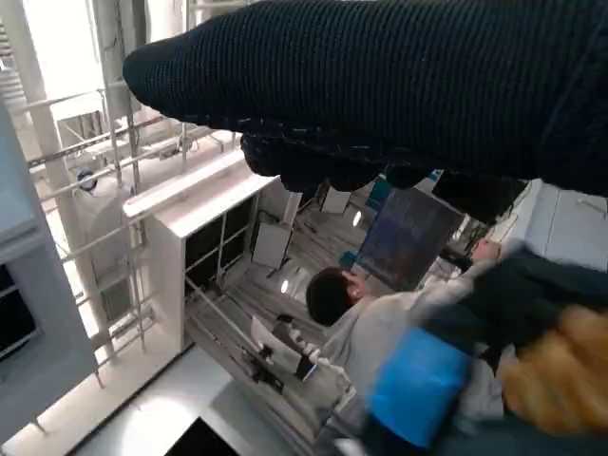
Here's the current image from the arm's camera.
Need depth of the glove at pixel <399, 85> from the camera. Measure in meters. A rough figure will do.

Somewhere near 0.06m.

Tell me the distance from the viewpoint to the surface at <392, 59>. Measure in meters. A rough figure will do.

Maybe 0.06m.

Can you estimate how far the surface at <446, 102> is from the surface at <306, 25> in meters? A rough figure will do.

~0.03m

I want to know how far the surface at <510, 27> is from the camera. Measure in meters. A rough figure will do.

That's 0.05m.

